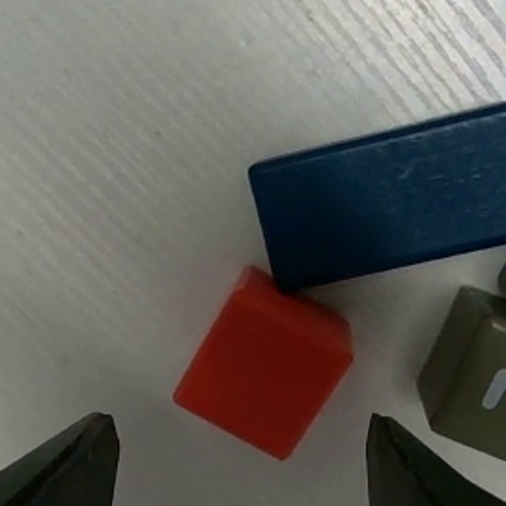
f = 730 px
Input: Is it wrong to say the blue brick at (430,191) isn't to the left of the red-orange cube at (273,359)?
Output: no
Input: If this photo were rotated 90 degrees counterclockwise, would the blue brick at (430,191) be above or below the red-orange cube at (273,359)?
Output: above
Input: Scanning this photo from top to bottom, which do you reach first, the blue brick at (430,191) or the red-orange cube at (273,359)?
Output: the blue brick
